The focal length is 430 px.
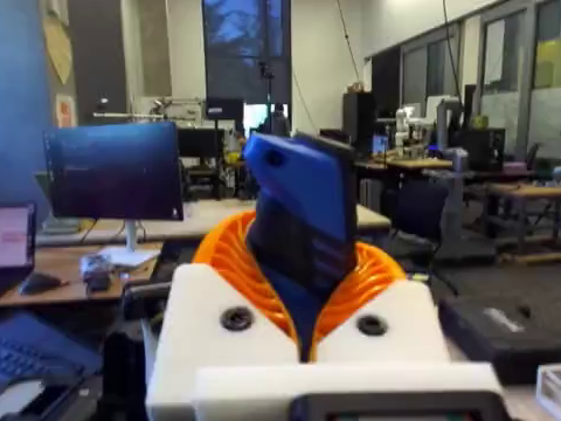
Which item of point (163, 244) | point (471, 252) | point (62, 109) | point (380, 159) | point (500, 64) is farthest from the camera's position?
point (500, 64)

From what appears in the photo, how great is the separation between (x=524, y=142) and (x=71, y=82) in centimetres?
494.0

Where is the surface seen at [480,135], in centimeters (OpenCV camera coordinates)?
(201.8, -76.1, 421.5)

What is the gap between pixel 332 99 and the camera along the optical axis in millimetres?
7064

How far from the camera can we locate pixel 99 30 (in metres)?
4.39

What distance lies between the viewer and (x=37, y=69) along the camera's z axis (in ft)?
10.17

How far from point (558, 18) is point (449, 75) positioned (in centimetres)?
148.0

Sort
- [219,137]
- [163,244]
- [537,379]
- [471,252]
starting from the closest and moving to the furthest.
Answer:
[537,379] < [163,244] < [471,252] < [219,137]

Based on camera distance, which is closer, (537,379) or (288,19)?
(537,379)

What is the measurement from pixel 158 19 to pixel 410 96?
3.95m

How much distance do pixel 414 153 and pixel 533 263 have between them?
1.56 m

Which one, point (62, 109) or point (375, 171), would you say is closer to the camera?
point (62, 109)

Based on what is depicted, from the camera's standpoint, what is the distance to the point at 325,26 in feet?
22.60

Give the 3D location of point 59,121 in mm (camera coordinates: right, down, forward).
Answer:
(-1694, -687, 3336)

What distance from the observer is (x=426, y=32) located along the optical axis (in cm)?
603.4

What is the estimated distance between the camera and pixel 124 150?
176.8 centimetres

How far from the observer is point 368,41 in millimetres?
7121

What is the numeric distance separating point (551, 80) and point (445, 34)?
169.8 centimetres

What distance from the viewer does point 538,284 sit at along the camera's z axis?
3507 mm

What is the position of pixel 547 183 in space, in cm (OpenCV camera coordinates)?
(271.6, -28.0, 423.1)

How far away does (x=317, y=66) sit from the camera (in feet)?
22.78

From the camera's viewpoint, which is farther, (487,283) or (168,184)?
(487,283)

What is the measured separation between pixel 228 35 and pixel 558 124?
4.74 meters
